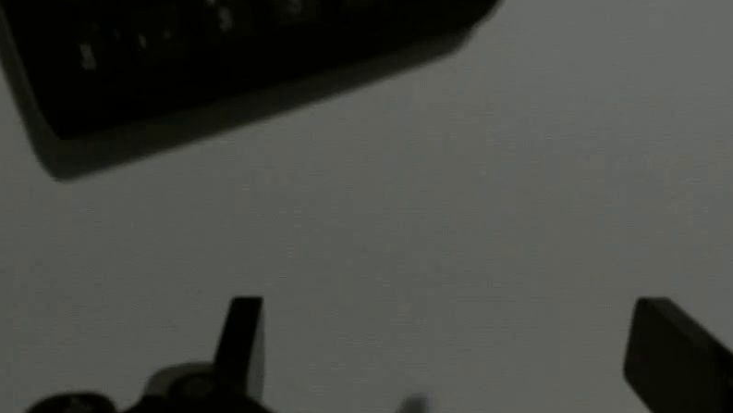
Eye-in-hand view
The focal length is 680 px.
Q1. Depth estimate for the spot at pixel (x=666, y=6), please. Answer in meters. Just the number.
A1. 0.228

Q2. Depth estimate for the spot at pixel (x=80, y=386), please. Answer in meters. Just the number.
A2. 0.228

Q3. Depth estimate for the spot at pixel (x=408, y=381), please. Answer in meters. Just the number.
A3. 0.249

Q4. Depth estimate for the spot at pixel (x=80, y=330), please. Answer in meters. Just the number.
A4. 0.222

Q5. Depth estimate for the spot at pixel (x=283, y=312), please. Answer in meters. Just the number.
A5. 0.233

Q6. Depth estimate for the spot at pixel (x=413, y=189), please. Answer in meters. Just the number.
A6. 0.229

